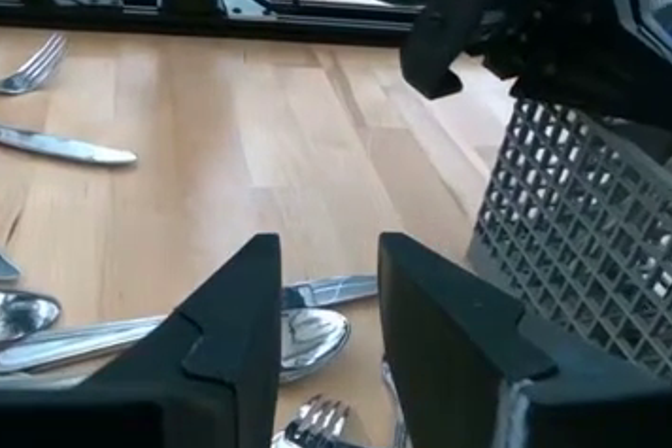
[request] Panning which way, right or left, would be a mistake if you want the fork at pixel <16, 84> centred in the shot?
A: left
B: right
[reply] B
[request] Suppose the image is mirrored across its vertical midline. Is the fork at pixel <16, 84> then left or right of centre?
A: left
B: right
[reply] B
